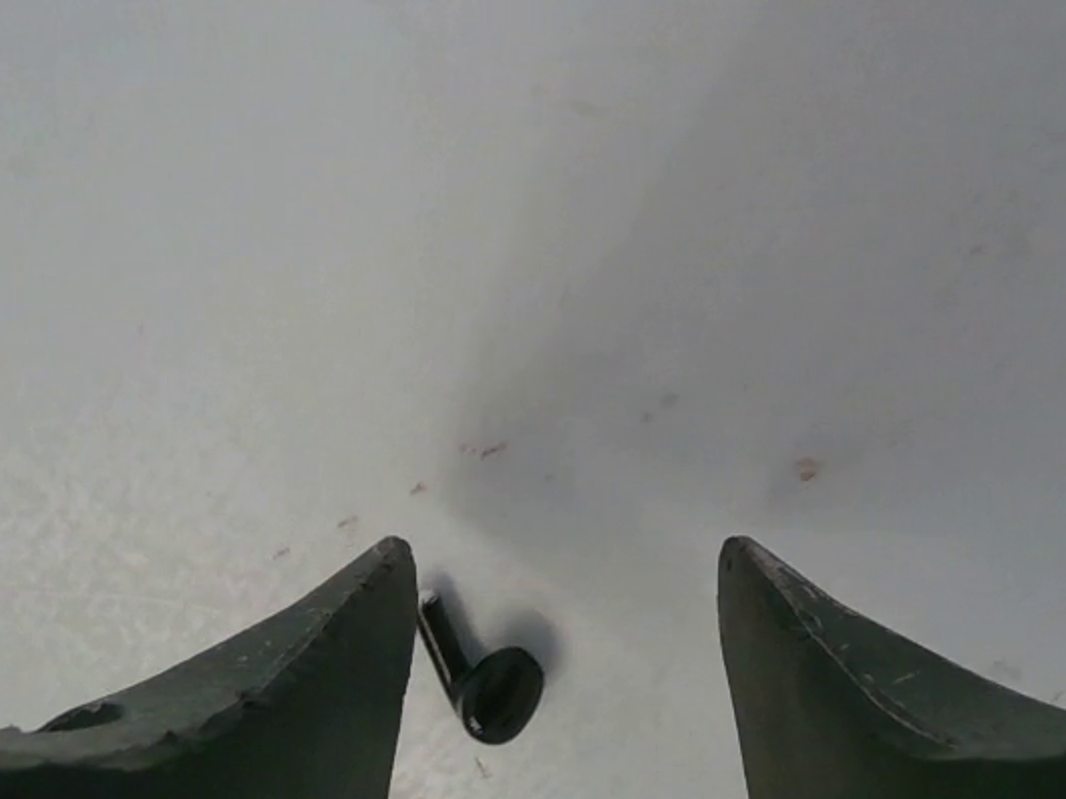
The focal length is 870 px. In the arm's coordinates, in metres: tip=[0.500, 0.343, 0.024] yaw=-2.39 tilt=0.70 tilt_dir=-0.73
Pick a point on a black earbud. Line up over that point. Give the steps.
Black earbud: at (491, 689)
Spot straight below the gripper: (568, 532)
Offset right in the image ~ -0.014 m
Offset up in the image ~ -0.029 m
Image right, in the arm's axes = (cos(yaw), sin(yaw)) = (cos(-2.39), sin(-2.39)) = (-0.731, -0.683)
Image up, in the arm's axes = (-sin(yaw), cos(yaw)) = (0.683, -0.731)
Move = offset right * image right + offset up * image up = -0.014 * (-0.731, -0.683) + (-0.029) * (0.683, -0.731) = (-0.010, 0.031) m
Goal = tip + move = (0.500, 0.343) + (-0.010, 0.031) = (0.490, 0.374) m
Length of the move = sqrt((-0.010)**2 + 0.031**2) = 0.033 m
Lined up before moving (within 0.02 m)? 0.033 >= 0.02, so no
